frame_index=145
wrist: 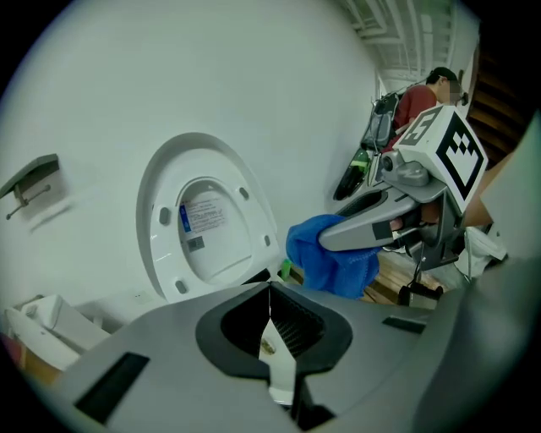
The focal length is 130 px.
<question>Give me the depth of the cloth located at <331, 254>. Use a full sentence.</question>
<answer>The picture puts the cloth located at <331, 254> at a depth of 13.9 centimeters.</answer>
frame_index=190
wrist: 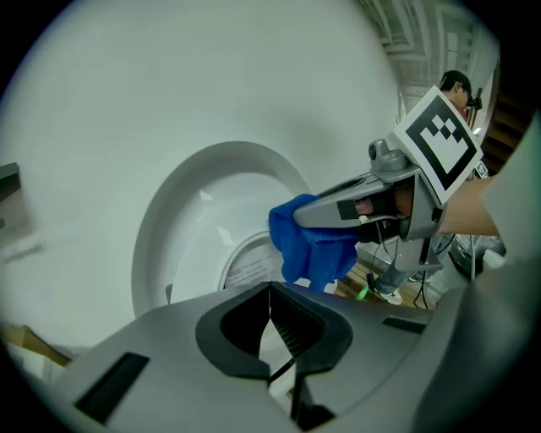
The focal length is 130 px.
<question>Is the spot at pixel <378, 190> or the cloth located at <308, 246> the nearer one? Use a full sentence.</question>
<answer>For the spot at pixel <378, 190> versus the cloth located at <308, 246>, closer to the camera is the spot at pixel <378, 190>.</answer>
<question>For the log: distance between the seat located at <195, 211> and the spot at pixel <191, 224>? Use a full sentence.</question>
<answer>Taking depth into account, the seat located at <195, 211> and the spot at pixel <191, 224> are 1.8 centimeters apart.</answer>
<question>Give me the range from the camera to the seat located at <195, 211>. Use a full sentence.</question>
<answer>Looking through the camera, the seat located at <195, 211> is about 15.7 centimeters away.</answer>
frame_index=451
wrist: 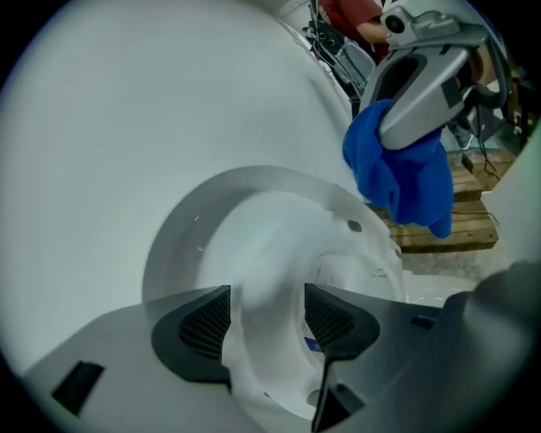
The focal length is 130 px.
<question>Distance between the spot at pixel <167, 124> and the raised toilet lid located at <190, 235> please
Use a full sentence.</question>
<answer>The spot at pixel <167, 124> and the raised toilet lid located at <190, 235> sit about 18.2 centimeters from each other.</answer>
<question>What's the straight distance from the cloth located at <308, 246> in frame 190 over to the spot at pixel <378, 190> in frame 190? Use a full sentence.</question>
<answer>The segment joining the cloth located at <308, 246> in frame 190 and the spot at pixel <378, 190> in frame 190 has a length of 10.6 centimeters.</answer>
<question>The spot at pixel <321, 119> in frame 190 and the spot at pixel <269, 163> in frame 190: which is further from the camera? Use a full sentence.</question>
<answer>Of the spot at pixel <321, 119> in frame 190 and the spot at pixel <269, 163> in frame 190, the more distant from the viewpoint is the spot at pixel <321, 119> in frame 190.</answer>
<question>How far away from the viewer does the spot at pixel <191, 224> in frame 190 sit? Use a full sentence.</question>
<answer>The distance between the camera and the spot at pixel <191, 224> in frame 190 comes out to 15.4 centimeters.</answer>
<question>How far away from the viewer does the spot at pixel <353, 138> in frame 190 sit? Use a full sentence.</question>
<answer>The picture puts the spot at pixel <353, 138> in frame 190 at a depth of 43.2 centimeters.</answer>
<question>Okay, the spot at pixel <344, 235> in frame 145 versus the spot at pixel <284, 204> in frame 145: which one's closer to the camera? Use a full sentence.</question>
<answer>Weighing the spot at pixel <344, 235> in frame 145 against the spot at pixel <284, 204> in frame 145 for camera distance, the nearer is the spot at pixel <344, 235> in frame 145.</answer>
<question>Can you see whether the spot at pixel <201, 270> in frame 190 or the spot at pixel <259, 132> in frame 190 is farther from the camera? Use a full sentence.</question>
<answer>Of the spot at pixel <201, 270> in frame 190 and the spot at pixel <259, 132> in frame 190, the more remote from the camera is the spot at pixel <259, 132> in frame 190.</answer>
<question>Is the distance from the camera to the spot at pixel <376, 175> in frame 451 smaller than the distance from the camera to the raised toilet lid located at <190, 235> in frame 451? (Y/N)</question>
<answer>Y</answer>
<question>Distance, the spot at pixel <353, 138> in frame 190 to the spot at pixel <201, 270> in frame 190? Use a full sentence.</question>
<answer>The segment joining the spot at pixel <353, 138> in frame 190 and the spot at pixel <201, 270> in frame 190 has a length of 65.8 centimeters.</answer>
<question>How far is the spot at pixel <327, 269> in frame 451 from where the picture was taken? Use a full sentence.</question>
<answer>The spot at pixel <327, 269> in frame 451 sits 21.3 centimeters from the camera.</answer>
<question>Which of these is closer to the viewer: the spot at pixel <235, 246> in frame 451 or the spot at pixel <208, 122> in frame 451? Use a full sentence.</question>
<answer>Out of the spot at pixel <235, 246> in frame 451 and the spot at pixel <208, 122> in frame 451, closest to the camera is the spot at pixel <235, 246> in frame 451.</answer>
